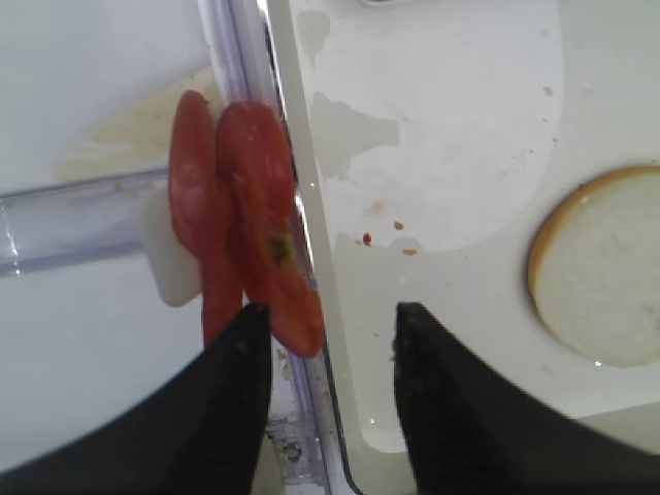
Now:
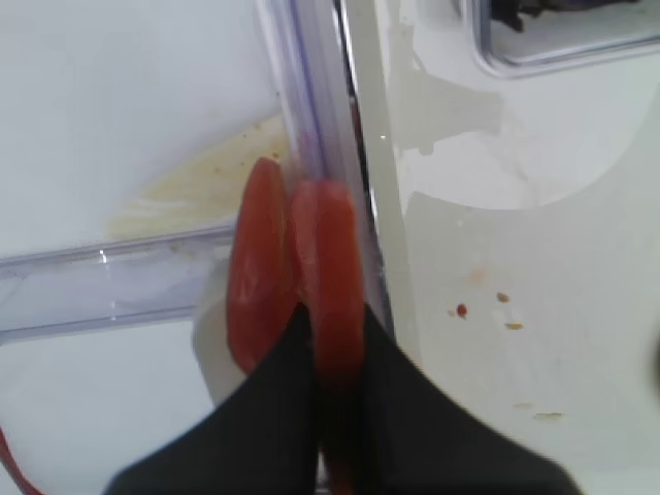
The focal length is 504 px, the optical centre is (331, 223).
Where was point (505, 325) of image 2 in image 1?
[403, 251]
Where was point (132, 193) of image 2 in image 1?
[80, 136]
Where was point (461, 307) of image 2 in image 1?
[366, 236]
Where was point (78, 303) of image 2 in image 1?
[25, 244]
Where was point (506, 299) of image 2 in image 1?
[402, 227]
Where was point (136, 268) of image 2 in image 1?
[82, 208]
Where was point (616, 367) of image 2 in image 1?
[492, 285]
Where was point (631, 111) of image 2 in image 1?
[480, 66]
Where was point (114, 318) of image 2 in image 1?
[59, 258]
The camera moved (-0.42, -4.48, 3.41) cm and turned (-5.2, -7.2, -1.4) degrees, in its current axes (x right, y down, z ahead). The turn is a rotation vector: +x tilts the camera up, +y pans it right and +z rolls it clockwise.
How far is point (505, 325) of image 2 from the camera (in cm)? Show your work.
Same point in image 1: (403, 251)
Lens distortion: small
With the camera's turn undone = (403, 251) rotated by (5.2, 7.2, 1.4) degrees = (469, 208)
Parallax in y = 208 - 325 = -117 px
Pixels from centre = 208 - 223 = -15 px
Depth = (focal length * move down - pixels from centre * move ahead) / parallax = (504 * (-4.48) - (-15) * 3.41) / (-117) = (-2257.92 - (-51.15)) / (-117) = -2206.77 / (-117) = 18.9 cm
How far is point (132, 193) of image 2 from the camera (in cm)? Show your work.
Same point in image 1: (80, 136)
Lens distortion: small
With the camera's turn undone = (80, 136) rotated by (5.2, 7.2, 1.4) degrees = (153, 89)
Parallax in y = 89 - 193 = -104 px
Pixels from centre = 89 - 223 = -134 px
Depth = (focal length * move down - pixels from centre * move ahead) / parallax = (504 * (-4.48) - (-134) * 3.41) / (-104) = (-2257.92 - (-456.94)) / (-104) = -1800.98 / (-104) = 17.3 cm
